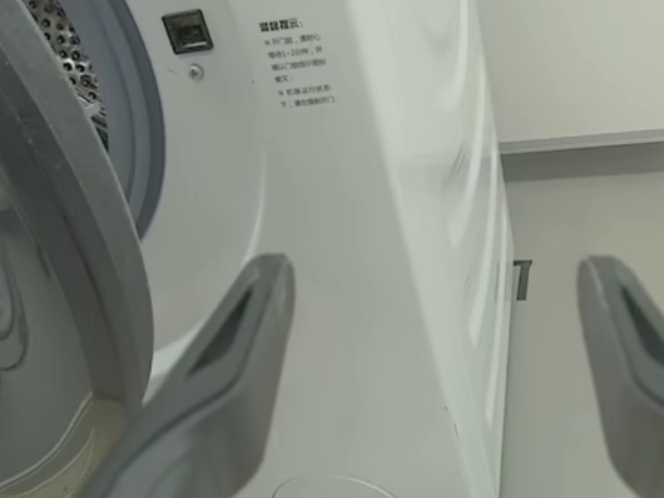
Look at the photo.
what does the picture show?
a close view of a white front-loading washing machine with its round door open, with two grey gripper fingers in front of it.
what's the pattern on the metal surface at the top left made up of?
holes
How far does the spot at pixel x=349, y=100 sit from the washing machine at x=378, y=124? I need it in inches.
around 0.7 in
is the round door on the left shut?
no, it's open
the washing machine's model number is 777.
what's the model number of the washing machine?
it's 777
